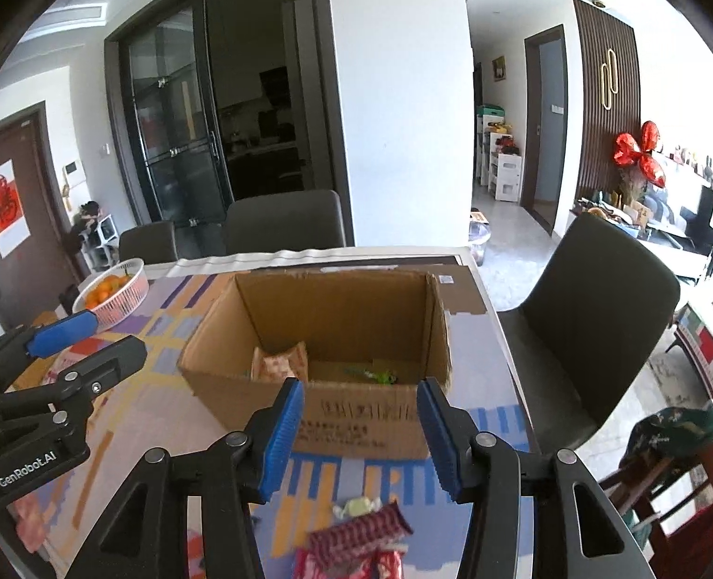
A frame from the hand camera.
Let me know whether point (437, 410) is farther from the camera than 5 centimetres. yes
